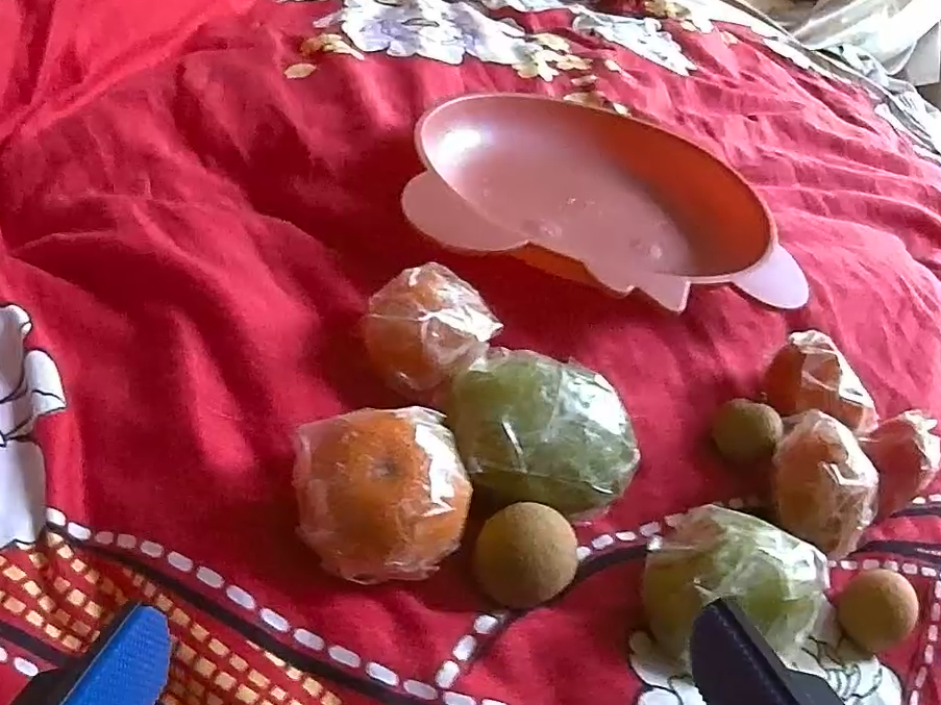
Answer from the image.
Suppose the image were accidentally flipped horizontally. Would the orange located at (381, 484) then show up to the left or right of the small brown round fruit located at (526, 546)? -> right
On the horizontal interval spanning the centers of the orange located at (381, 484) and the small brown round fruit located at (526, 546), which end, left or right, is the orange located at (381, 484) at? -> left
